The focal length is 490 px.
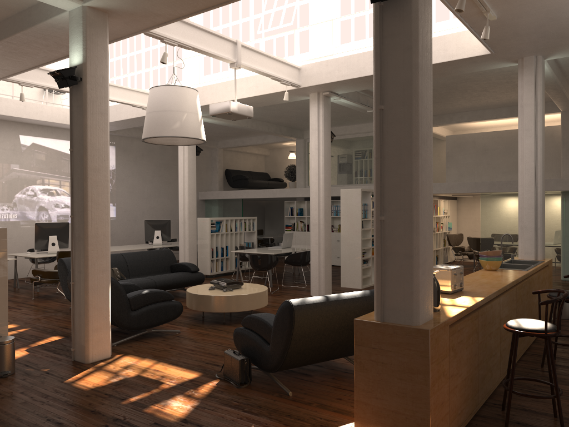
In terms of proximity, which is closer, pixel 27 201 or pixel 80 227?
pixel 80 227

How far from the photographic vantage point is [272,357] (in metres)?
5.74

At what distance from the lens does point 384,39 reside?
422 cm

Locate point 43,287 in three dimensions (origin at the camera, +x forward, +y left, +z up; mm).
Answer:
(12176, 5966, -1819)

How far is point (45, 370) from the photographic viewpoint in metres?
6.65

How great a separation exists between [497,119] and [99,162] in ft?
43.1

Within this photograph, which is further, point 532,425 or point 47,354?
point 47,354

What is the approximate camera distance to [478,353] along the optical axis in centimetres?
517

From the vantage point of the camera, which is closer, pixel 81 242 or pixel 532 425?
pixel 532 425

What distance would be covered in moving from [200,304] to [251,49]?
17.1ft

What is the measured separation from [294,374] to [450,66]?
693 centimetres

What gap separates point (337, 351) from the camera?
6.01m

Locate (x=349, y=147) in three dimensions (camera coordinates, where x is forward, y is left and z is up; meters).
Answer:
(18.92, -2.51, 2.55)

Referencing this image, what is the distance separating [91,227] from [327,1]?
8.54 m

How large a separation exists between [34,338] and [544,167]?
971 centimetres

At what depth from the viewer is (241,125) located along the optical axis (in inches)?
663

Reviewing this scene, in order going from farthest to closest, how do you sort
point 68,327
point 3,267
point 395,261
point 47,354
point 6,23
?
1. point 68,327
2. point 6,23
3. point 47,354
4. point 3,267
5. point 395,261

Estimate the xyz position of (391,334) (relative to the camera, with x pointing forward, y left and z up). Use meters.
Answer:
(4.16, -0.90, -1.03)

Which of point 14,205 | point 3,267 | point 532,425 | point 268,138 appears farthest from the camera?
point 268,138

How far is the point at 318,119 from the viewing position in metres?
12.0

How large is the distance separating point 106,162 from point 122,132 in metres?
12.2

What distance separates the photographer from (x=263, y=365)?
5.93m

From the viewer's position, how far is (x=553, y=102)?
1471 cm
